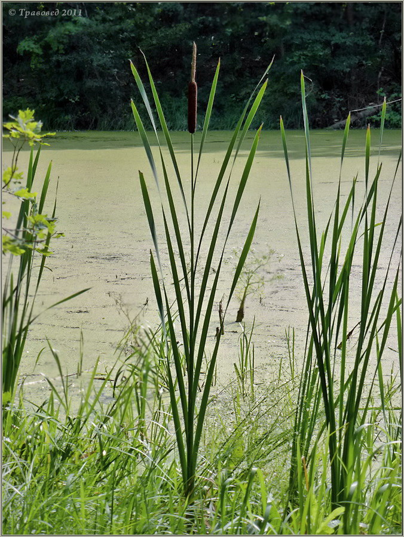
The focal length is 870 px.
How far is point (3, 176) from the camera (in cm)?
270.7
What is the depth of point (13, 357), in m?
3.205
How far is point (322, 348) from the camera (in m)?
3.051
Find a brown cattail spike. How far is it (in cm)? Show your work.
Pixel: (192, 95)
Edges: (192, 133), (194, 43)
Size in the image = sqrt((194 - 192)**2 + (133 - 43)**2) = 90 px
Real size ~ 30.0 cm
Distance = focal length * real size / size in the image = 870 * 30.0 / 90 = 290.0 cm
